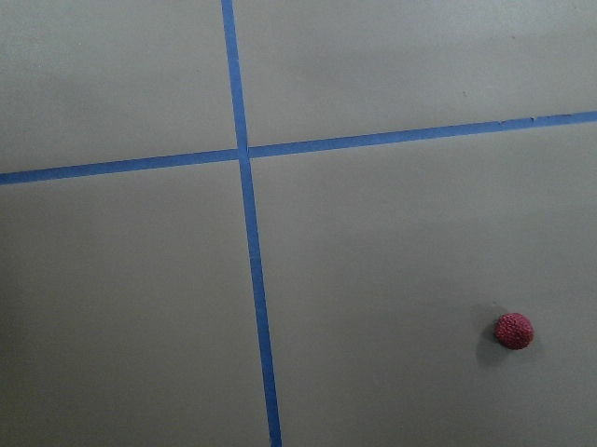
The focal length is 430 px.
Seen from the camera, the point at (407, 374) lies at a depth of 38 cm.
The distance from the camera to the point at (418, 395) is 38 cm.
Measured in 3D, the distance from the point at (407, 374) to the point at (546, 322) is 13 cm.
From the point at (188, 182) to the point at (418, 395) it is 27 cm.
The distance from the camera to the point at (563, 369) is 38 cm.
The point at (278, 246) appears at a camera distance of 38 cm.
